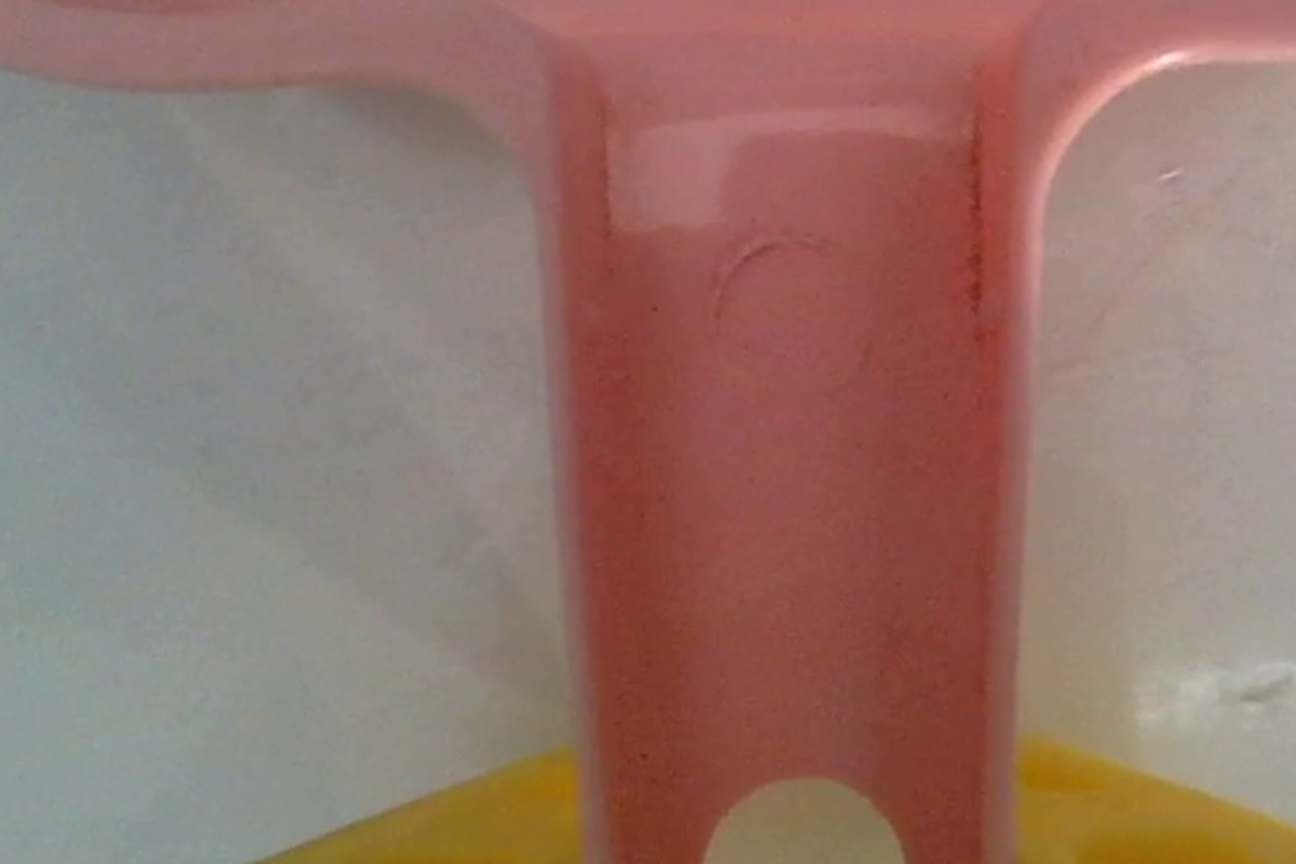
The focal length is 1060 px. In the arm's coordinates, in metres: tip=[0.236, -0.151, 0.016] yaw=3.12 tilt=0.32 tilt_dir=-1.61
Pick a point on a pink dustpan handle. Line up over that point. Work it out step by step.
Pink dustpan handle: at (782, 269)
Going straight down, the gripper lands at: (805, 775)
Offset right in the image ≈ -0.001 m
Offset up in the image ≈ 0.046 m
Image right, in the arm's axes = (cos(yaw), sin(yaw)) = (cos(3.12), sin(3.12)) = (-1.000, 0.022)
Image up, in the arm's axes = (-sin(yaw), cos(yaw)) = (-0.022, -1.000)
Move = offset right * image right + offset up * image up = -0.001 * (-1.000, 0.022) + 0.046 * (-0.022, -1.000) = (0.000, -0.046) m
Target = tip + move = (0.236, -0.151) + (0.000, -0.046) = (0.236, -0.197) m
Length of the move = sqrt(0.000^2 + (-0.046)^2) = 0.046 m
Lined up to begin with (within 0.02 m)? 0.046 >= 0.02, so no
